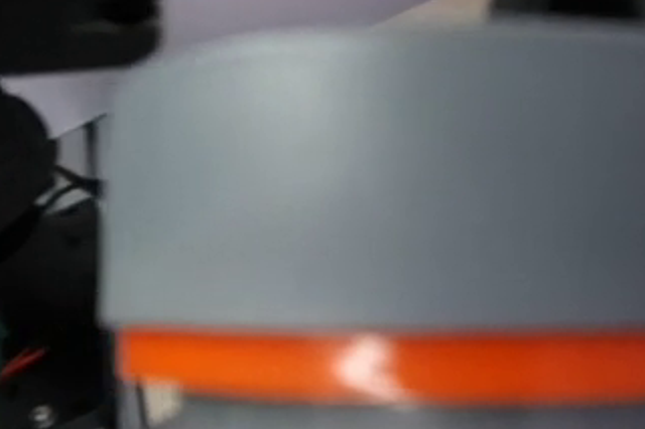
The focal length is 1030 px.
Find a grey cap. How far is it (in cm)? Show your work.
Pixel: (496, 174)
Edges: (472, 27), (472, 331)
Span in the image = 331 - 27 = 304 px
Actual span: about 1.4 cm
Distance = focal length * actual span / span in the image = 1030 * 1.4 / 304 = 4.7 cm
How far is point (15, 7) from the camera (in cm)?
12.3
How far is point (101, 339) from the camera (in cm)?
52.2
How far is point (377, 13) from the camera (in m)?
0.720
